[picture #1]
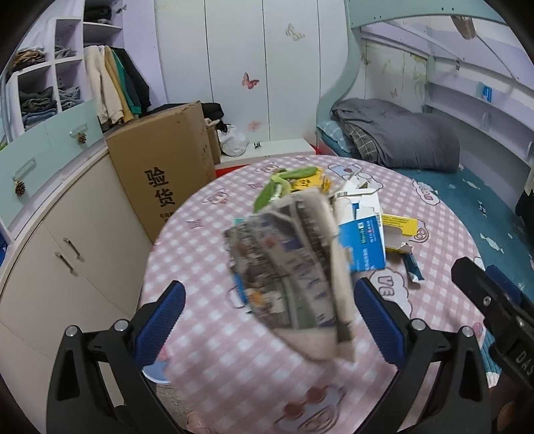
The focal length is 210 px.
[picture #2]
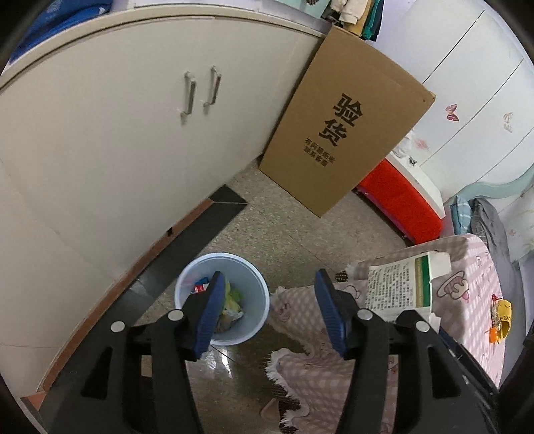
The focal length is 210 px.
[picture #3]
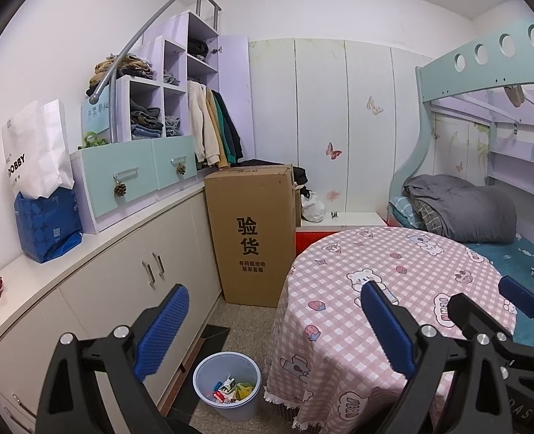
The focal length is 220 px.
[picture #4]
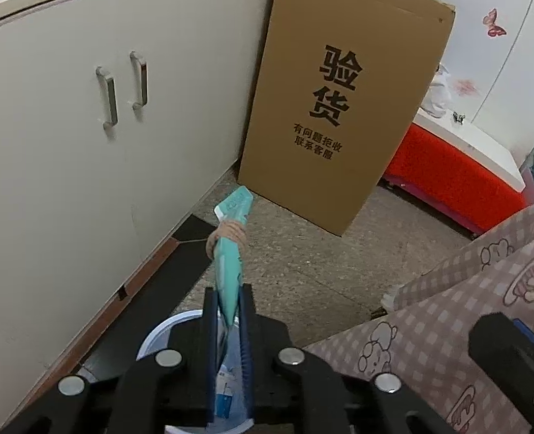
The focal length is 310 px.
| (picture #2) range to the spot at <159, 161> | 16.2 in |
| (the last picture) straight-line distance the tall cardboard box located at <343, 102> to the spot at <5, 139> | 29.9 in |
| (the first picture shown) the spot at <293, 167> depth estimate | 17.8 in |
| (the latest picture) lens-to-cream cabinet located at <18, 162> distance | 11.4 in |
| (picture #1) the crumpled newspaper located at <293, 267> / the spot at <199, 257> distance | 6.4 in |
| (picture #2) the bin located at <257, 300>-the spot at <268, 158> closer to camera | the bin located at <257, 300> |
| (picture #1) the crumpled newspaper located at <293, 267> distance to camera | 6.2 in |
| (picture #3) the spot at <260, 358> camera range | 37.1 in |
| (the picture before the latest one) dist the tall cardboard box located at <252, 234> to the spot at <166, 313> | 42.8 in |
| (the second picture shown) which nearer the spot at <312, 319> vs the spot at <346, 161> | the spot at <312, 319> |
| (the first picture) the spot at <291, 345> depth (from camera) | 6.9 in |
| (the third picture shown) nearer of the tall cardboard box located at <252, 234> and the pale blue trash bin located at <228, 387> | the pale blue trash bin |
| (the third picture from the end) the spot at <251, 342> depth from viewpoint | 26.7 in |
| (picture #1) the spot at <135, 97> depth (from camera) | 31.3 in |
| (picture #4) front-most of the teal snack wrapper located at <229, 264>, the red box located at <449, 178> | the teal snack wrapper |
